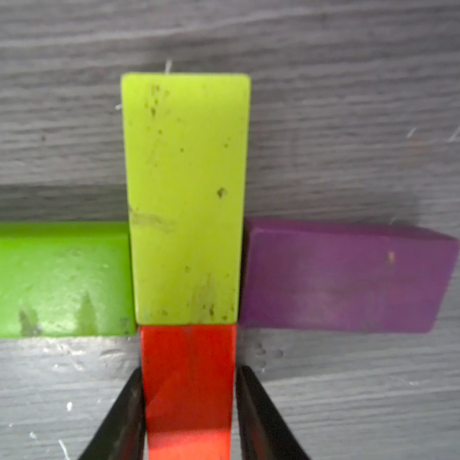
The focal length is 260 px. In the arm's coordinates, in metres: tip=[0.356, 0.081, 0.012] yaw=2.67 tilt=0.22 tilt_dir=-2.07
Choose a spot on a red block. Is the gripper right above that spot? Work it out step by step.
Red block: pixel (186, 401)
Spot straight below the gripper: (200, 378)
Offset right in the image ~ -0.004 m
Offset up in the image ~ 0.007 m (measured in the arm's xy plane; from this camera angle, the point appears below the landing spot)
Image right, in the arm's axes = (cos(yaw), sin(yaw)) = (cos(2.67), sin(2.67)) = (-0.891, 0.454)
Image up, in the arm's axes = (-sin(yaw), cos(yaw)) = (-0.454, -0.891)
Move = offset right * image right + offset up * image up = -0.004 * (-0.891, 0.454) + 0.007 * (-0.454, -0.891) = (0.000, -0.008) m
Goal = tip + move = (0.356, 0.081) + (0.000, -0.008) = (0.356, 0.073) m
Length of the move = sqrt(0.000**2 + (-0.008)**2) = 0.008 m
Lined up (within 0.02 m)? 0.008 < 0.02, so yes
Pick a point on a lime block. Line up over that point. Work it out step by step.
Lime block: pixel (185, 191)
Spot straight below the gripper: (200, 378)
Offset right in the image ~ -0.003 m
Offset up in the image ~ 0.066 m
Image right, in the arm's axes = (cos(yaw), sin(yaw)) = (cos(2.67), sin(2.67)) = (-0.891, 0.454)
Image up, in the arm's axes = (-sin(yaw), cos(yaw)) = (-0.454, -0.891)
Move = offset right * image right + offset up * image up = -0.003 * (-0.891, 0.454) + 0.066 * (-0.454, -0.891) = (-0.027, -0.060) m
Goal = tip + move = (0.356, 0.081) + (-0.027, -0.060) = (0.329, 0.021) m
Length of the move = sqrt((-0.027)**2 + (-0.060)**2) = 0.066 m
Lined up before the move (within 0.02 m)? 0.066 >= 0.02, so no
